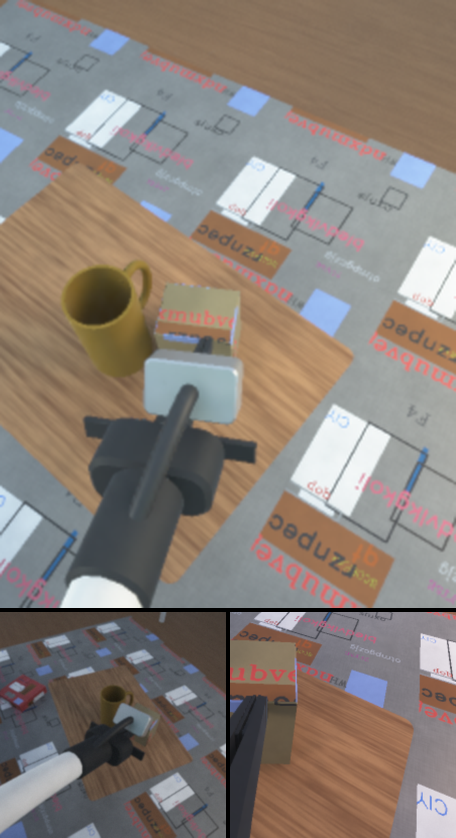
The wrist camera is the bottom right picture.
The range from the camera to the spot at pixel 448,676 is 303 mm.
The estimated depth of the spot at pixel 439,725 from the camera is 254 mm.
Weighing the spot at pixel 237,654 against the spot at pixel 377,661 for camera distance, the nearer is the spot at pixel 237,654.
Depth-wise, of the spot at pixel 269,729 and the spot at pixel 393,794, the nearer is the spot at pixel 269,729.
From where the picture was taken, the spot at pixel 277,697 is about 119 mm away.
